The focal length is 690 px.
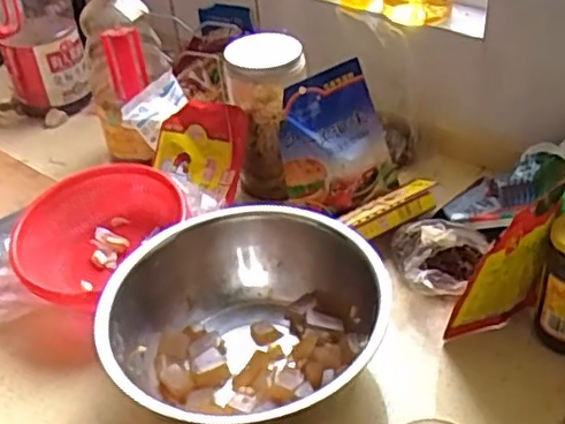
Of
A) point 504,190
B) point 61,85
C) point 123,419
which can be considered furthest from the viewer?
point 61,85

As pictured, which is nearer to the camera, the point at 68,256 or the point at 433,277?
the point at 433,277

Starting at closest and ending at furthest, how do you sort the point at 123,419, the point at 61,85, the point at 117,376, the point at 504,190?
the point at 117,376 < the point at 123,419 < the point at 504,190 < the point at 61,85

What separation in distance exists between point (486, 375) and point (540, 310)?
0.256 feet

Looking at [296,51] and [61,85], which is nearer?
[296,51]

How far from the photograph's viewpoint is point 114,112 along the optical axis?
85.1cm

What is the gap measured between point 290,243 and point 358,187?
0.417ft

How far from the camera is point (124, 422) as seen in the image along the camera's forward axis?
0.64 metres

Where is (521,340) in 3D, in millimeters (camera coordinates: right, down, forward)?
(230, 124, 656)

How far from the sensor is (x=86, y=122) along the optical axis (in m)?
1.01

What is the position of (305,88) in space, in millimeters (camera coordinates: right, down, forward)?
(26, -135, 750)

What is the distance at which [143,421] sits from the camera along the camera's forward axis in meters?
0.64

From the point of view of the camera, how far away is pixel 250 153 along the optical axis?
0.82 metres

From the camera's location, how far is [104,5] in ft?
2.60

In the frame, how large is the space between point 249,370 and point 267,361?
0.064 ft

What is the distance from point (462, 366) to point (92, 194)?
0.43 meters

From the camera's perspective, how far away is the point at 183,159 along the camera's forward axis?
31.98 inches

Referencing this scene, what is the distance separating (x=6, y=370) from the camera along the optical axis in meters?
0.69

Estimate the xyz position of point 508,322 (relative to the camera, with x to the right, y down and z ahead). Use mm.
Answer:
(220, 107, 666)

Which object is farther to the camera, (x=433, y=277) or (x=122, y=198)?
(x=122, y=198)

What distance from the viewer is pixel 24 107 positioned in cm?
101.2

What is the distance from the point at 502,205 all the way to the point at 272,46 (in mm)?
312

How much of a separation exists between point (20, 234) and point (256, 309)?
9.92 inches
